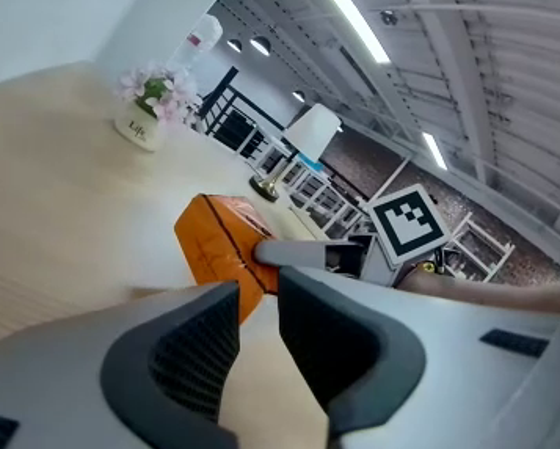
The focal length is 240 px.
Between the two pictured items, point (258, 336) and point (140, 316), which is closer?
point (140, 316)

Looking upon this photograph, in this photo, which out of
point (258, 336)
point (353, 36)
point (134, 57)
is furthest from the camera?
point (353, 36)

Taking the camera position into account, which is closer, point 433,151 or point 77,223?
point 77,223

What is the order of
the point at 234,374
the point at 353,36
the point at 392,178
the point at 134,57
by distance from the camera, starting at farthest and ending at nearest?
the point at 392,178 > the point at 353,36 > the point at 134,57 > the point at 234,374

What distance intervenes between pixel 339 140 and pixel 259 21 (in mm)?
3187

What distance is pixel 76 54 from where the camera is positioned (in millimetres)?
429

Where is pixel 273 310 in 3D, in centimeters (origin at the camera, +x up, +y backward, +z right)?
(-14.9, -42.3, -0.9)

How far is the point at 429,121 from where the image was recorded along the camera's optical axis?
4.034m

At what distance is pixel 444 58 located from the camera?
5.909 feet

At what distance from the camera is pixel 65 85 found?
360 millimetres

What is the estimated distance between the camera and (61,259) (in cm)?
19.8

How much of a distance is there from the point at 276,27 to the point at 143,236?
522.7cm

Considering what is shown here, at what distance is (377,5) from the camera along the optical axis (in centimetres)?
202.1

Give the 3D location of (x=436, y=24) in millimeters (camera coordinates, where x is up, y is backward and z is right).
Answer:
(1657, -1436, 1493)

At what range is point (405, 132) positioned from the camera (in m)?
4.491

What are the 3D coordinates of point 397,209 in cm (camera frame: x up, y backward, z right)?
(1.0, -22.4, 11.4)

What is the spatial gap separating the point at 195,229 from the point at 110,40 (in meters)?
0.994

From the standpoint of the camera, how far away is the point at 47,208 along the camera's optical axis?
211 millimetres

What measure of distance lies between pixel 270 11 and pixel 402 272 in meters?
5.352

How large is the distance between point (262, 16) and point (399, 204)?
5.411 m

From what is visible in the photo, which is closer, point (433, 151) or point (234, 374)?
point (234, 374)

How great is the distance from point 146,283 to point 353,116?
5398mm

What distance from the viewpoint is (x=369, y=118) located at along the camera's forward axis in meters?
4.679
